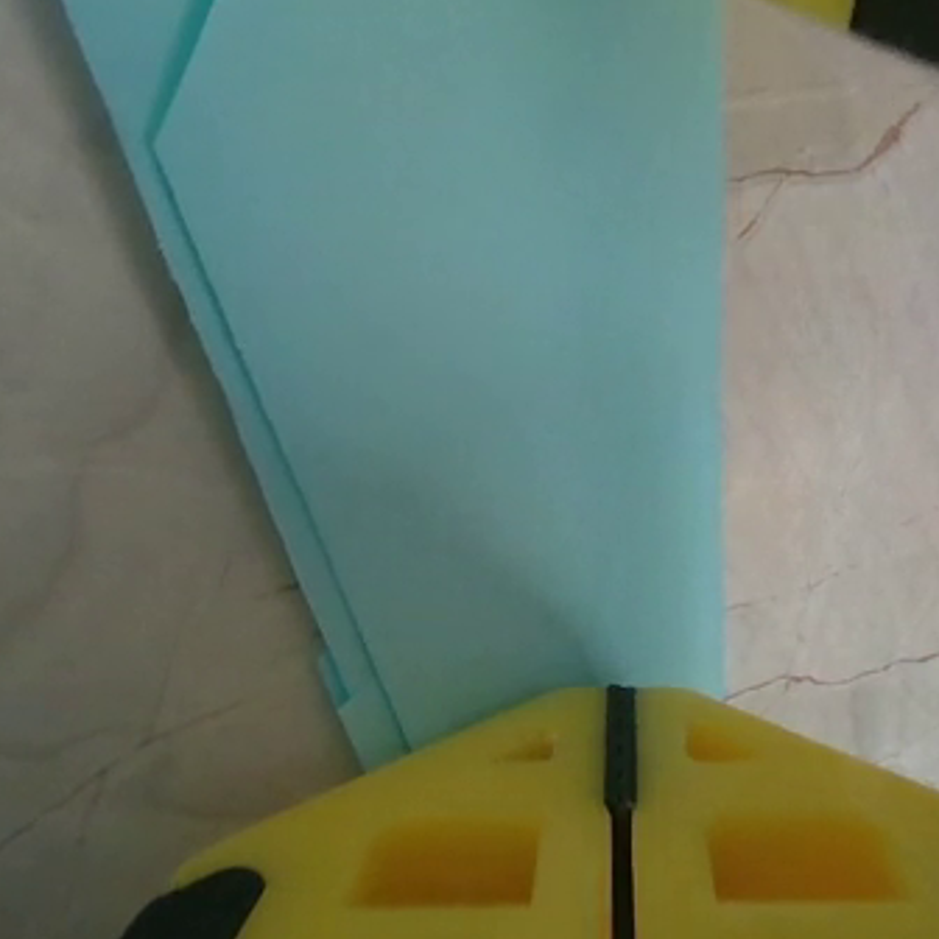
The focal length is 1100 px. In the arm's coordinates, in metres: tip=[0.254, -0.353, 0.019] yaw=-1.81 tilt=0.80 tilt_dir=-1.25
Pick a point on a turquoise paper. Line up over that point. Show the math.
Turquoise paper: at (412, 99)
Going straight down, the gripper lands at: (593, 735)
Offset right in the picture ≈ -0.018 m
Offset up in the picture ≈ 0.053 m
Picture right, in the arm's axes = (cos(yaw), sin(yaw)) = (cos(-1.81), sin(-1.81)) = (-0.237, -0.972)
Picture up, in the arm's axes = (-sin(yaw), cos(yaw)) = (0.972, -0.237)
Move = offset right * picture right + offset up * picture up = -0.018 * (-0.237, -0.972) + 0.053 * (0.972, -0.237) = (0.056, 0.005) m
Target = tip + move = (0.254, -0.353) + (0.056, 0.005) = (0.310, -0.348) m
Length of the move = sqrt(0.056^2 + 0.005^2) = 0.056 m
Lined up already (within 0.02 m)? 0.056 >= 0.02, so no
